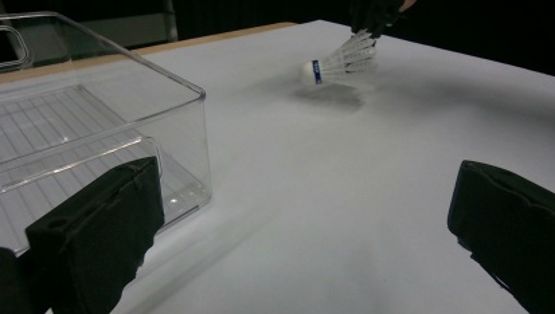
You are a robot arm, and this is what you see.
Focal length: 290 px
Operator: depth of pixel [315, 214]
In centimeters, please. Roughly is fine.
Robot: 20 centimeters
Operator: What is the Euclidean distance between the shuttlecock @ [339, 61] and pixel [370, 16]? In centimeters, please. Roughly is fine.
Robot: 5 centimeters
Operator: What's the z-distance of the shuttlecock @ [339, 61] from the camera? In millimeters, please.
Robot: 307 millimeters
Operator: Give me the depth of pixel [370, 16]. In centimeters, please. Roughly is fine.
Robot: 30 centimeters
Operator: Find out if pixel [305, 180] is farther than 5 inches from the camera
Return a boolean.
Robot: true
